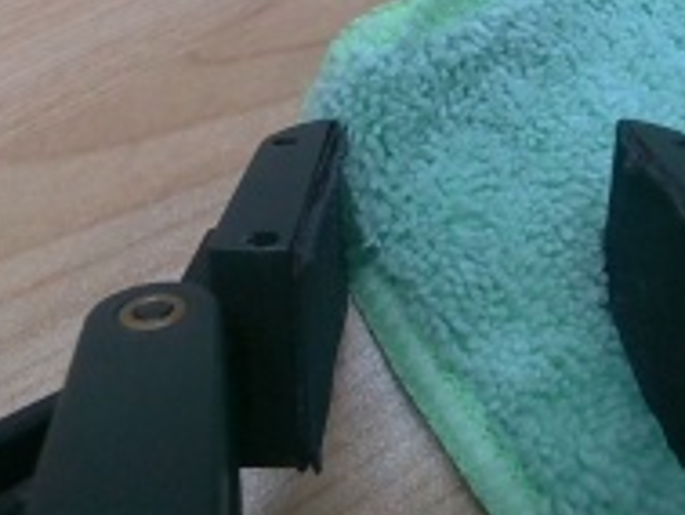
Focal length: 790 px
Q1. Let me know the depth of the surface at (251, 458).
A1. Roughly 82 millimeters.

Q2. Tell me if the surface at (168, 92) is nearer to the camera than 240 millimeters. Yes or no?
A2. Yes.

Q3. distance from camera to the surface at (603, 502)?
A3. Roughly 86 millimeters.

Q4. What's the depth to the surface at (168, 447)?
A4. Roughly 61 millimeters.

Q5. Depth check: is the surface at (255, 310) in front of the surface at (331, 38) from the camera's point of view? Yes or no?
A5. Yes.

Q6. The surface at (675, 509) is how far from the camera?
A6. Roughly 85 millimeters.

Q7. Tell me the distance between the surface at (168, 447) and the surface at (603, 502).
A7. Roughly 50 millimeters.

